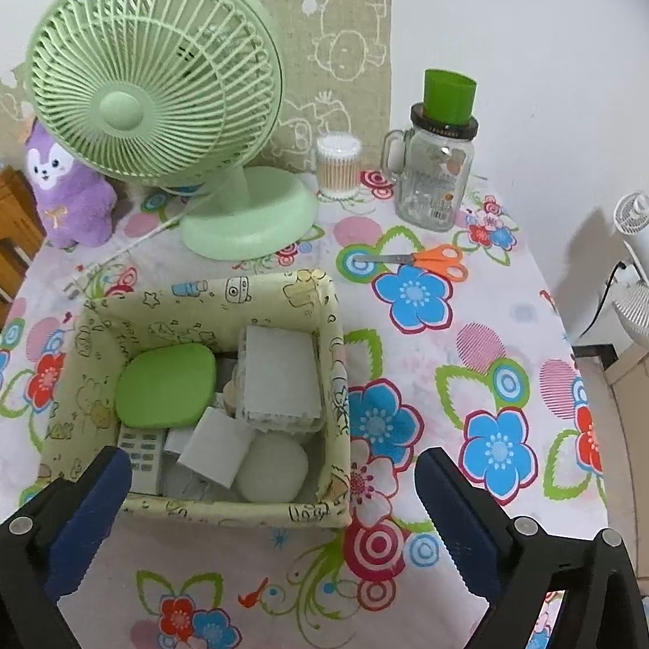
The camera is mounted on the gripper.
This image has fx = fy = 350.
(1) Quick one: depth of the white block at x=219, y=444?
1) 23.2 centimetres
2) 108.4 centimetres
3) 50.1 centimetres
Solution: 1
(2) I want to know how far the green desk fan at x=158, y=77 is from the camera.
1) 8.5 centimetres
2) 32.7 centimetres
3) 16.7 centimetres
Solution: 3
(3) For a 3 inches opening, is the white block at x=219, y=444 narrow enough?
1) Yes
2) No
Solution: 1
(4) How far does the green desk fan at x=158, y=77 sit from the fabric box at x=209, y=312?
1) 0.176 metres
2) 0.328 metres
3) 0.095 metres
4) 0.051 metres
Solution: 1
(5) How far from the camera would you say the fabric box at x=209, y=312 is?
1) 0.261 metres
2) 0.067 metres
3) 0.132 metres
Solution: 1
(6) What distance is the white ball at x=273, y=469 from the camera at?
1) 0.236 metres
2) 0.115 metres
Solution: 1
